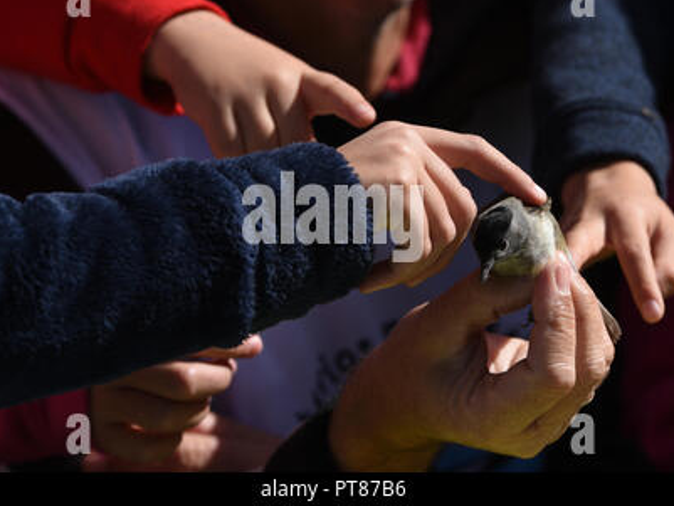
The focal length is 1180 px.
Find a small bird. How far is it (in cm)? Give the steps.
Pixel: (523, 244)
Opposite edges: (481, 212), (621, 330)
Size in pixels = √((621 - 481)² + (330 - 212)²) = 183 px
Real size ≈ 7.2 cm
Depth = focal length · real size / size in pixels = 1180 · 7.2 / 183 = 46.4 cm
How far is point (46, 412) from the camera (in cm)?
56.1
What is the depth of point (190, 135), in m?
0.603
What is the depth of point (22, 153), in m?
0.590
